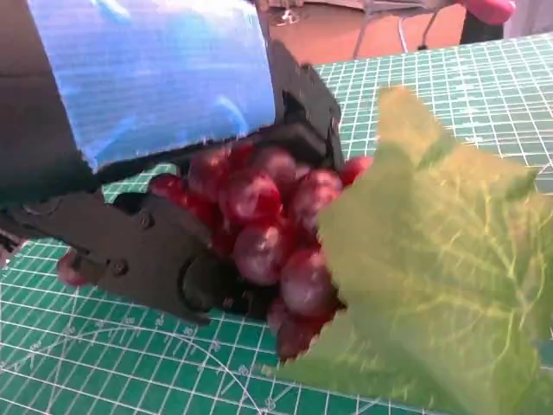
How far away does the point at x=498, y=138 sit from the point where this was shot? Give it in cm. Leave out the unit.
18.5

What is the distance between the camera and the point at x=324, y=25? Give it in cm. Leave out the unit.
271.7

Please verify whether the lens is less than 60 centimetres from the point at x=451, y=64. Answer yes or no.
yes

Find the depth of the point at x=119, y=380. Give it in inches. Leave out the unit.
5.2

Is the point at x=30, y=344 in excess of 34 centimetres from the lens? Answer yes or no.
no

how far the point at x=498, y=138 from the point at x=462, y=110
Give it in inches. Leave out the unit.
1.4

